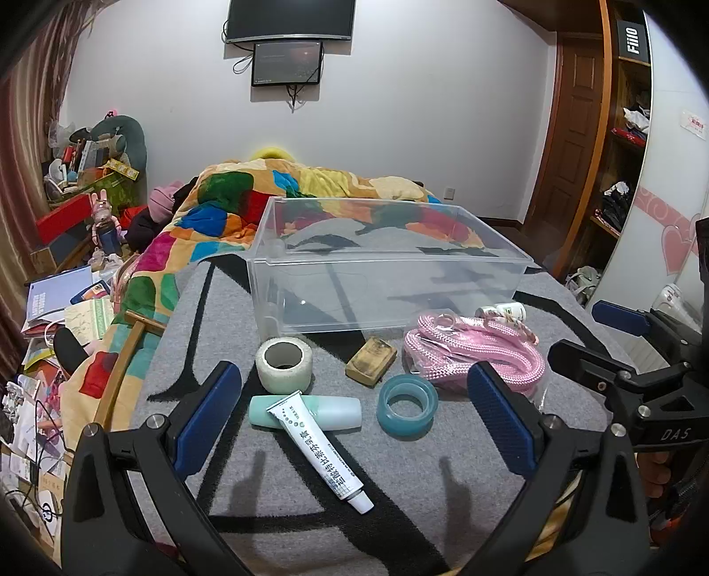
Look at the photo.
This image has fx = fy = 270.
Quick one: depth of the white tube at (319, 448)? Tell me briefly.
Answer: Looks like 5.0 inches.
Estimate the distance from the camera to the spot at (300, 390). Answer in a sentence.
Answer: The camera is 6.8 inches from the spot at (300, 390).
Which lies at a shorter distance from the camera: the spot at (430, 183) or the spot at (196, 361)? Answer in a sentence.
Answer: The spot at (196, 361) is closer.
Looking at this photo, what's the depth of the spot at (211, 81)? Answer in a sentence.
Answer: It's about 43.8 inches away.
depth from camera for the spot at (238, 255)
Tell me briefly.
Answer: About 13.0 inches from the camera.
